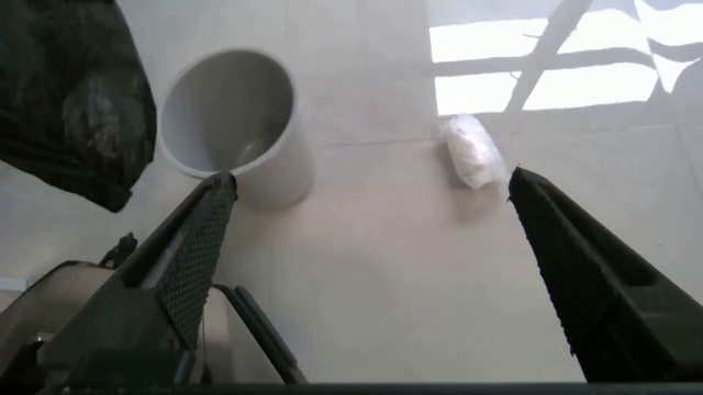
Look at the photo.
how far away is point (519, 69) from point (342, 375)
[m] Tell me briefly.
approx 0.667 m

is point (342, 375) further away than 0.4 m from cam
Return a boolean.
True

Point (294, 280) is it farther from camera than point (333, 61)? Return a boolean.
False

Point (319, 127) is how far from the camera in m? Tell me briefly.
0.704 m from the camera.

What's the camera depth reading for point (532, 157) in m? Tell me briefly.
Around 0.654 m.

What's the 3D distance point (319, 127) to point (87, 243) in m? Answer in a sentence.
I'd say 0.488 m.

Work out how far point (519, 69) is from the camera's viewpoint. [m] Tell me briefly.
Approximately 0.704 m.

